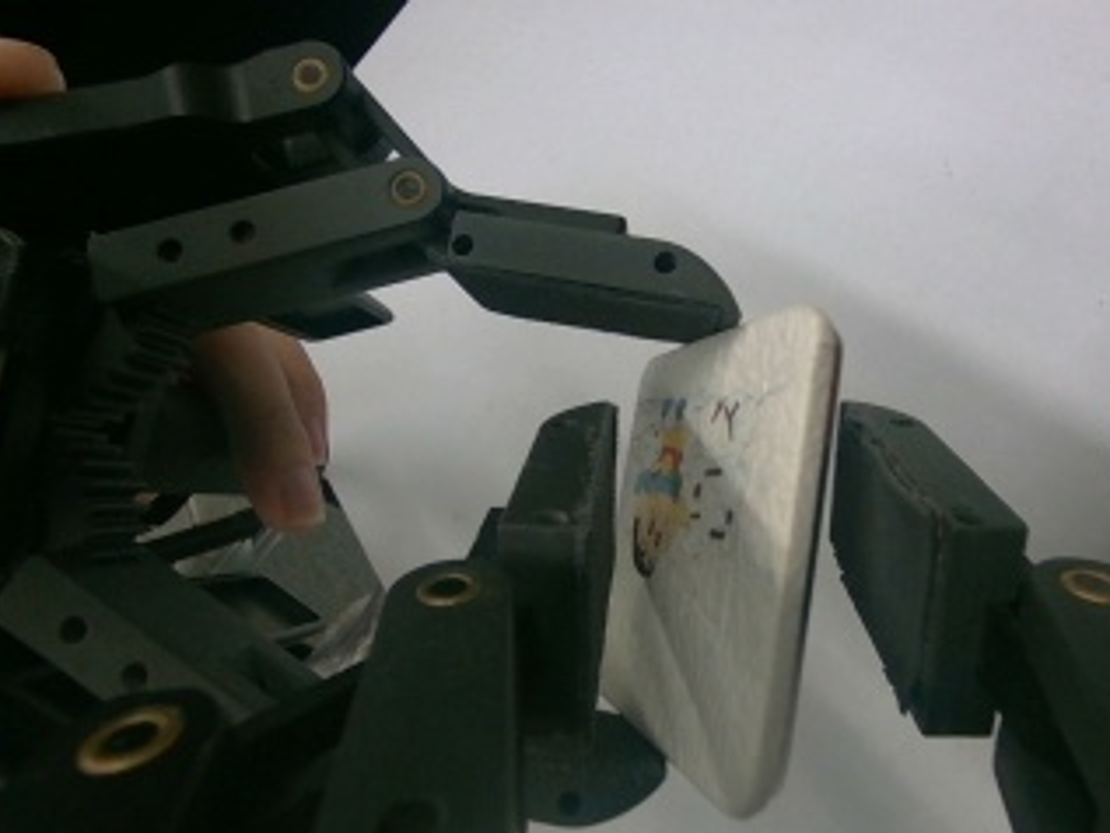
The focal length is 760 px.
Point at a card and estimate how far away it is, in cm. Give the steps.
Position in the image: (733, 418)
Edges: (684, 772), (744, 324)
Span in the image = sqrt((744 - 684)**2 + (772 - 324)**2) = 452 px
Real span ~ 5.0 cm
Depth = focal length * real span / span in the image = 760 * 5.0 / 452 = 8.4 cm
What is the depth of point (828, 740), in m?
0.17
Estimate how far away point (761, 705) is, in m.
0.07
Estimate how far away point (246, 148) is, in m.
0.10
